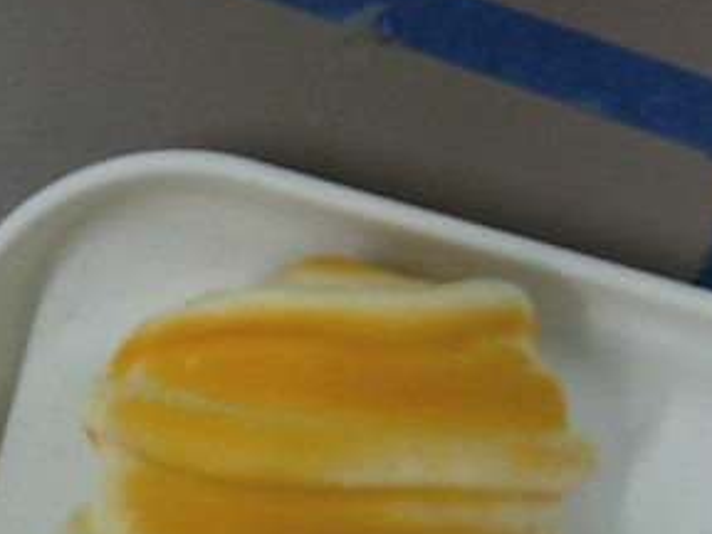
please estimate depth for point (x=305, y=226)
Answer in meters. A rough figure will do.
0.16 m
please estimate depth for point (x=245, y=409)
Answer in meters. A rough figure will do.
0.13 m
please estimate depth for point (x=179, y=92)
Answer in meters. A rough figure will do.
0.17 m
please estimate depth for point (x=11, y=112)
Answer in meters. A rough figure will do.
0.16 m
